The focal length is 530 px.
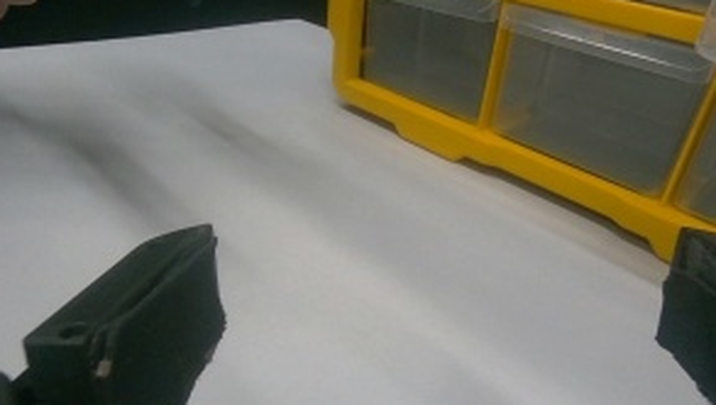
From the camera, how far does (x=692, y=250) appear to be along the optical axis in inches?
3.32

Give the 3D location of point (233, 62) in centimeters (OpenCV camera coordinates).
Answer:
(-11.9, -13.5, 52.5)

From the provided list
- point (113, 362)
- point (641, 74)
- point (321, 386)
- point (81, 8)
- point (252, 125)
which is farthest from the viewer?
point (81, 8)

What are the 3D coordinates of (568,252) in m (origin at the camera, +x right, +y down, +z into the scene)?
(0.112, 0.027, 0.277)

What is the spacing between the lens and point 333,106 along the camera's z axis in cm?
43.9

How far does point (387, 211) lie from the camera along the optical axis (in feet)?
0.994

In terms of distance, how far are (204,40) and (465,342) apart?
484 millimetres

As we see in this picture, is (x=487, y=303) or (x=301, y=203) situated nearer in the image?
(x=487, y=303)

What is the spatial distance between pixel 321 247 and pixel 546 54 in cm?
17.0

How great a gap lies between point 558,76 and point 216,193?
0.208 m

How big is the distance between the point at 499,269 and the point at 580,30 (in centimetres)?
13.4

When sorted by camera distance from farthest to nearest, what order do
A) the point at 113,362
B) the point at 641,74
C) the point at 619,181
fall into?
the point at 619,181
the point at 641,74
the point at 113,362

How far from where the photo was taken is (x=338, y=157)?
35.8cm

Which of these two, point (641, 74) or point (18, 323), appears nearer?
point (18, 323)

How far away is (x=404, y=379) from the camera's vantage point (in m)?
0.199

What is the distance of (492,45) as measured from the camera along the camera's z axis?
328 mm

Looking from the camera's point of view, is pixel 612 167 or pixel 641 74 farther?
pixel 612 167

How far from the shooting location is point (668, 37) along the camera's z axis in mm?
253

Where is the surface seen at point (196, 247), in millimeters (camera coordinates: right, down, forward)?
(-26, 7, 86)

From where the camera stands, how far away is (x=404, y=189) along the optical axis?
1.070 feet

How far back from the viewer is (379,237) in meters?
0.280

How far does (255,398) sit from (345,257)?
0.091m

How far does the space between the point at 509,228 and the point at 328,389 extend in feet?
0.490
